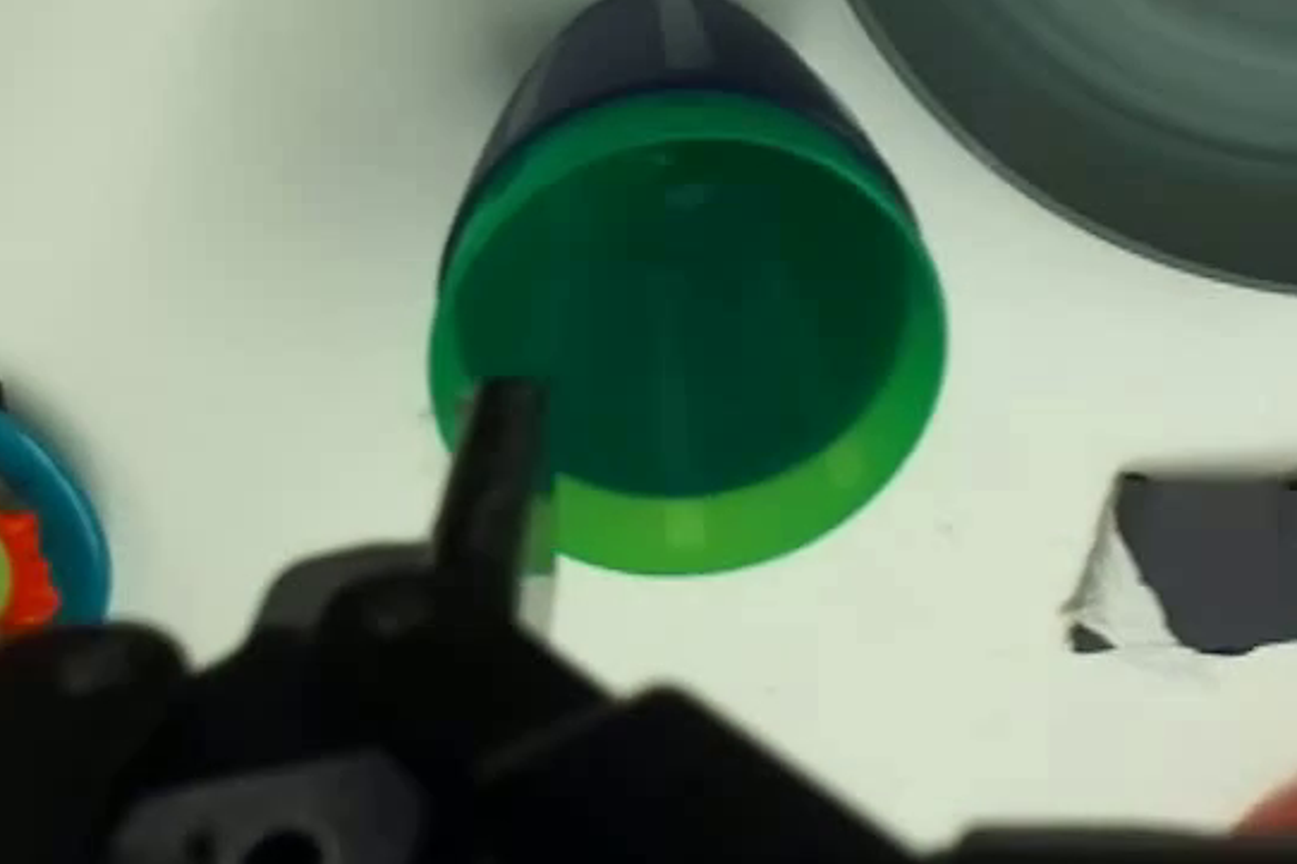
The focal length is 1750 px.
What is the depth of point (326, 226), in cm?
36.4
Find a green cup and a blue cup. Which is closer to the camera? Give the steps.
Green cup: pixel (687, 321), depth: about 32.9 cm
Blue cup: pixel (680, 37), depth: about 29.9 cm
Compare the depths: 29.9 < 32.9
Closer: blue cup
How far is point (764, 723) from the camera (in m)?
0.438
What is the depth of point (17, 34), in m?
0.341
